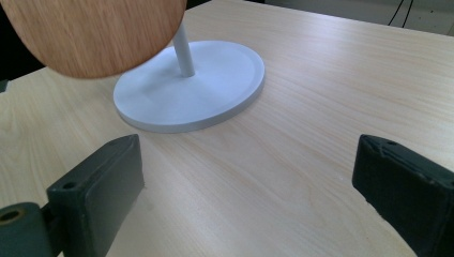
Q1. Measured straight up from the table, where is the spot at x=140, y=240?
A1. 0.0 cm

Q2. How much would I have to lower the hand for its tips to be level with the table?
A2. 9.1 cm

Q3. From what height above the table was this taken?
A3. 17.4 cm

